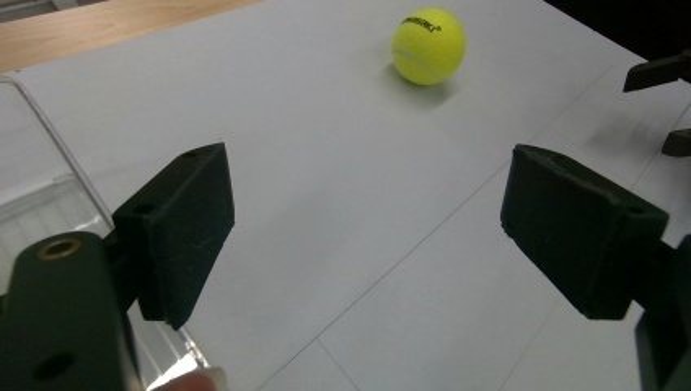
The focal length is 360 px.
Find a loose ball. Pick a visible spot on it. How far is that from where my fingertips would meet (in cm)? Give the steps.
Where the fingertips would meet: pixel (361, 180), depth ~ 10.8 cm
Loose ball: pixel (427, 46), depth ~ 30.1 cm
Ahead = object depth - fingertip depth = 30.1 - 10.8 = 19.3 cm
Right of the fingertips ~ 6.5 cm
Down from the fingertips ~ -12.3 cm
Straight-line distance = sqrt(ahead**2 + right**2 + down**2) = sqrt(19.3**2 + 6.5**2 + (-12.3)**2) = 23.8 cm
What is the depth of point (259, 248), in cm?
22.3
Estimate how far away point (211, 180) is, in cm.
9.0
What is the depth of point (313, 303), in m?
0.211
